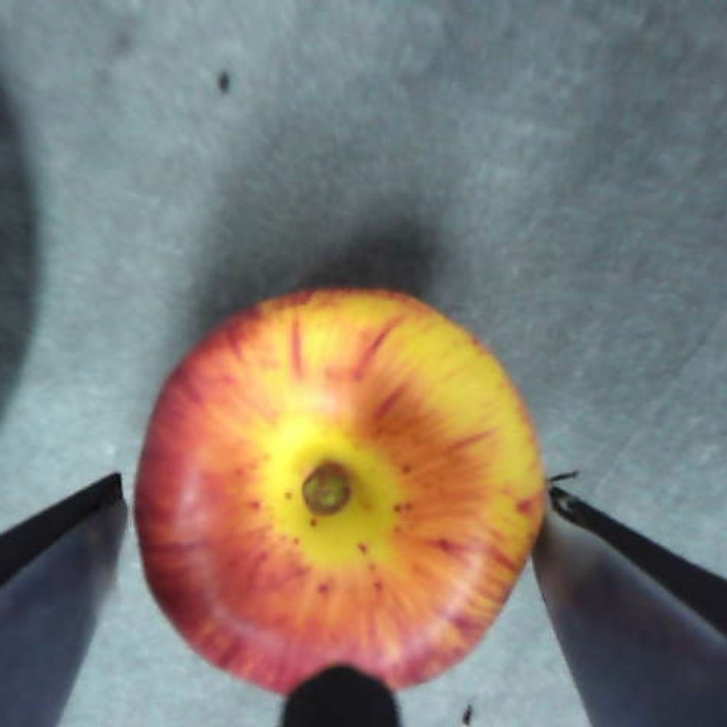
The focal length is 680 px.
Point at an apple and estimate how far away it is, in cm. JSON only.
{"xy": [343, 491], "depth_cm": 10.4}
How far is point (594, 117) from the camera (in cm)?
16.2
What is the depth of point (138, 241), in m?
0.162
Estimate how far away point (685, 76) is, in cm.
16.2
